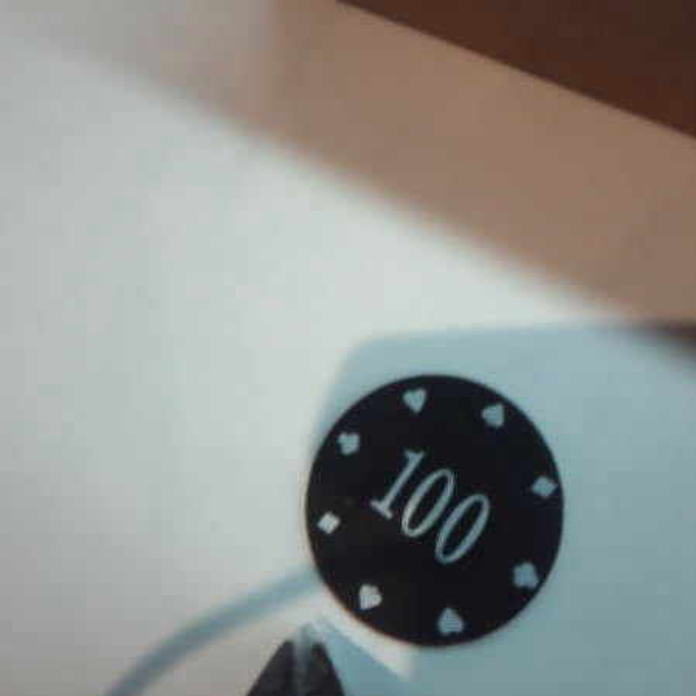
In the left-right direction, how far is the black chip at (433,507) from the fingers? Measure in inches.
Something like 0.7 in to the right.
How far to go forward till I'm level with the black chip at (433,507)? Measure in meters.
Still 0.017 m.
